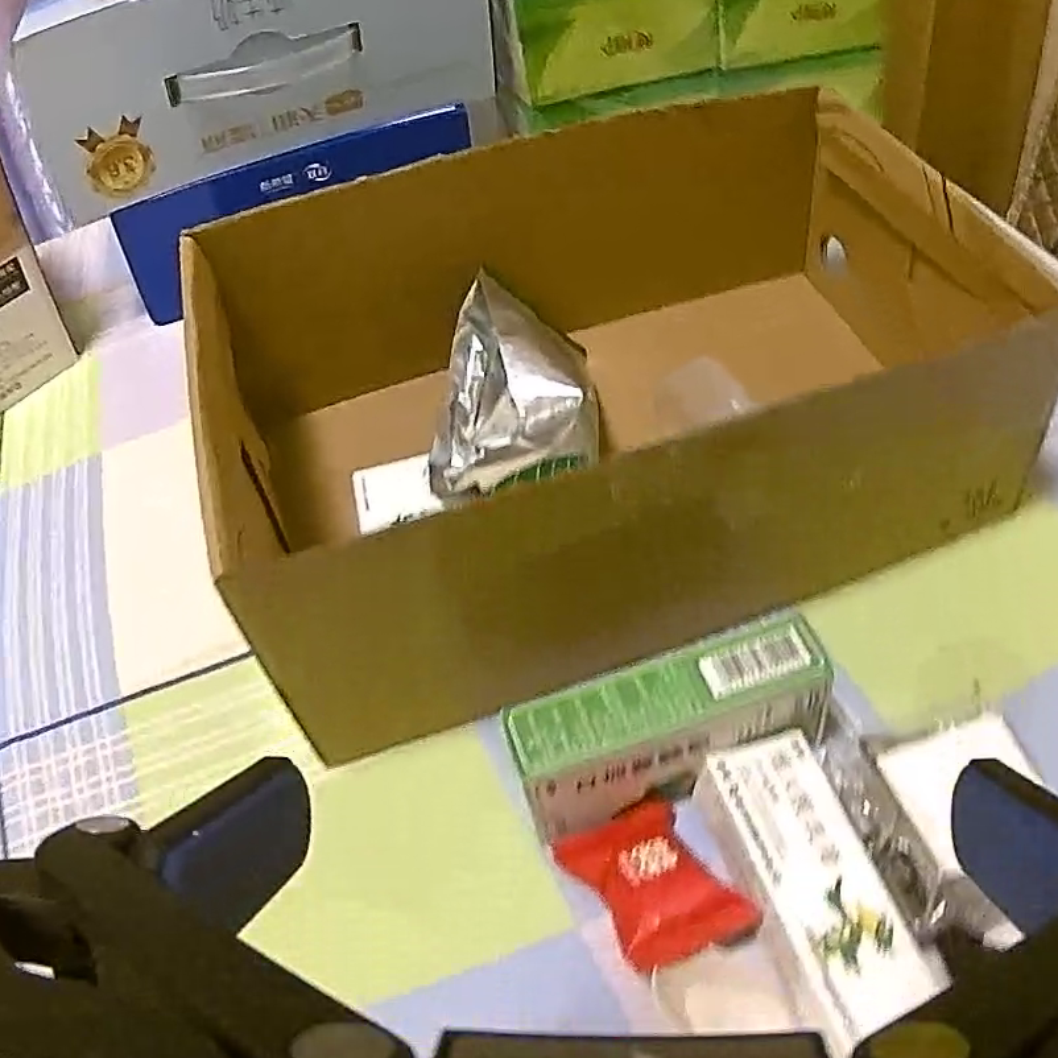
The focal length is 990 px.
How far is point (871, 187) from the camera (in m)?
0.46
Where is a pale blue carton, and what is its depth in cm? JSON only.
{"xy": [260, 70], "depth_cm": 48.0}
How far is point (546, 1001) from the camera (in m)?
0.31
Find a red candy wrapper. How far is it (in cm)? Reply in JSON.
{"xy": [656, 875], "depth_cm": 32.0}
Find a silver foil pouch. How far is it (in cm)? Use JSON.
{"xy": [511, 406], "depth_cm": 42.5}
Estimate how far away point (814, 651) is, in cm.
34.4
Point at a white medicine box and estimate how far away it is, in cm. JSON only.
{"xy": [814, 888], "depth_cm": 31.0}
